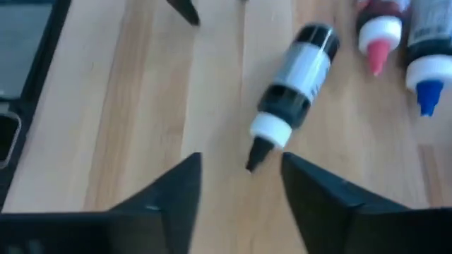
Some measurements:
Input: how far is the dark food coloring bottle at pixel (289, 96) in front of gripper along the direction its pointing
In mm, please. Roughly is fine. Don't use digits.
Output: Fifty-five millimetres.
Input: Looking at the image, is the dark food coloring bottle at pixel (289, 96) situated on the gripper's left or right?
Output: Right.
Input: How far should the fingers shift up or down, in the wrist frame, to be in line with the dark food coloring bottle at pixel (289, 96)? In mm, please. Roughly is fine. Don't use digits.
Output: Up by twenty-one millimetres.
